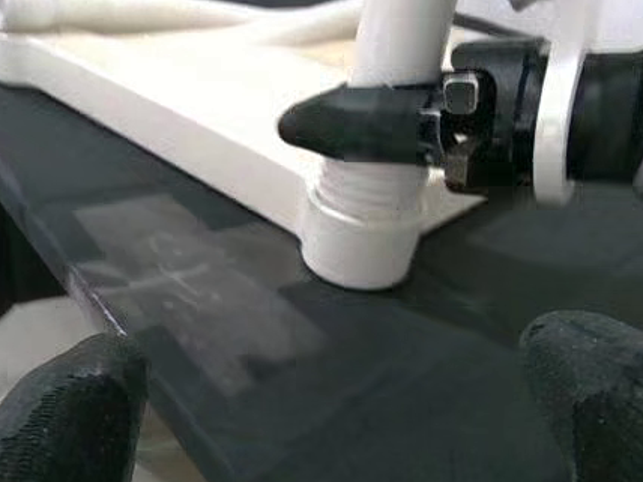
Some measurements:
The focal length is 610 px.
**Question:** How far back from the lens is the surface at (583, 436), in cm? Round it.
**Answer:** 8 cm

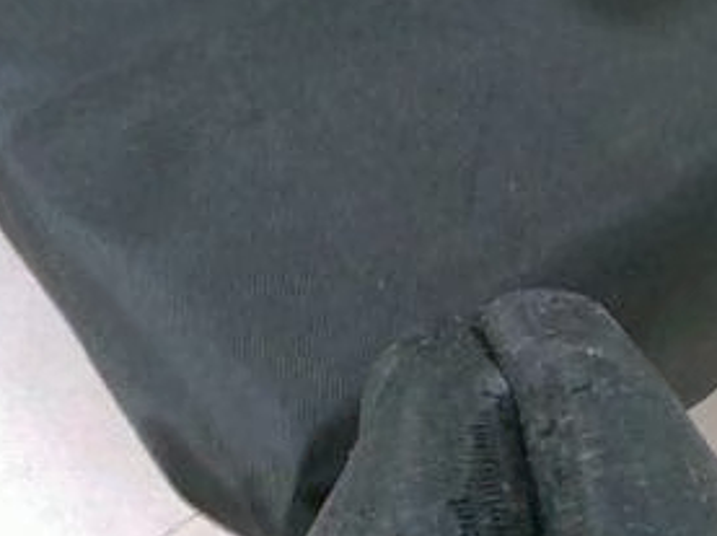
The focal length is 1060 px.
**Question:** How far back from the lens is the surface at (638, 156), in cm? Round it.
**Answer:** 22 cm

